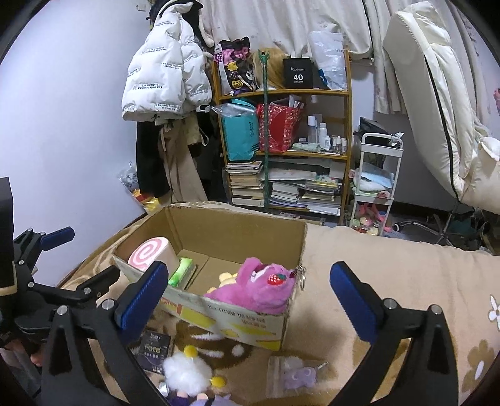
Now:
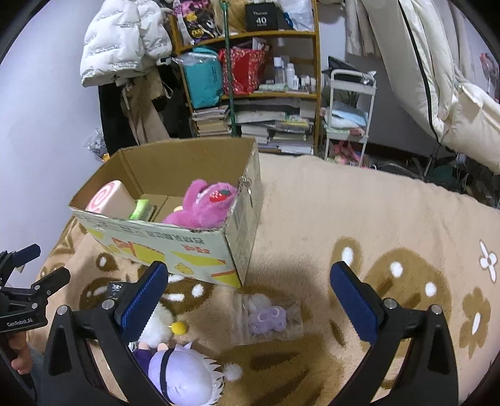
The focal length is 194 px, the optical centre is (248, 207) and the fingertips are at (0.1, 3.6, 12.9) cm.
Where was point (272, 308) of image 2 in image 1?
[305, 369]
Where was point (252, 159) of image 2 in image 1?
[306, 245]
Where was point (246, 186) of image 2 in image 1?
[301, 274]
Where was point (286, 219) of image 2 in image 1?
[321, 291]
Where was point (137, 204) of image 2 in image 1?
[181, 262]
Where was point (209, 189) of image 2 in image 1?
[265, 270]
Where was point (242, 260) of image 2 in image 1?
[286, 330]
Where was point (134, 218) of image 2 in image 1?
[178, 277]
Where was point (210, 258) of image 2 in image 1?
[263, 330]
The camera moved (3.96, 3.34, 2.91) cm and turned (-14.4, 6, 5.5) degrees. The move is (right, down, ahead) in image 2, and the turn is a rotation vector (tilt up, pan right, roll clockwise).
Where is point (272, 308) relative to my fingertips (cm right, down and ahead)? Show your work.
Match in image 1: (305, 369)
Lens distortion: too large to triangulate
Depth ≈ 18.7 cm
Right of the camera ≈ 2.6 cm
Down from the camera ≈ 10.9 cm
From the fingertips = (right, down, depth) - fingertips = (2.6, 10.9, 18.7) - (0.1, 3.6, 12.9) = (2.5, 7.3, 5.8) cm
If I closed now, would that point be between the fingertips? no
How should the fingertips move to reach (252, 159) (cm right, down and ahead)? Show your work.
Match in image 1: (306, 245)
Lens distortion: too large to triangulate
Depth ≈ 19.8 cm
Right of the camera = (x - centre x) * depth / focal length = (252 - 248) * 19.8 / 194 = 0.4 cm
Down from the camera = (y - centre y) * depth / focal length = (159 - 207) * 19.8 / 194 = -4.9 cm
From the fingertips = (right, down, depth) - fingertips = (0.4, -4.9, 19.8) - (0.1, 3.6, 12.9) = (0.3, -8.5, 6.9) cm
If I closed now, would that point be between the fingertips? no
